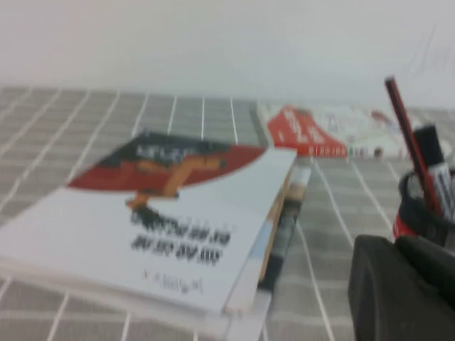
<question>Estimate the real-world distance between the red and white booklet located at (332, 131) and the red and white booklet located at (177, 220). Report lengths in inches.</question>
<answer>12.3 in.</answer>
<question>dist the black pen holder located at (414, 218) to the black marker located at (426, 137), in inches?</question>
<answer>2.5 in.</answer>
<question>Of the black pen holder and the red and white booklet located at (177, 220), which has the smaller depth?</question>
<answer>The black pen holder.</answer>
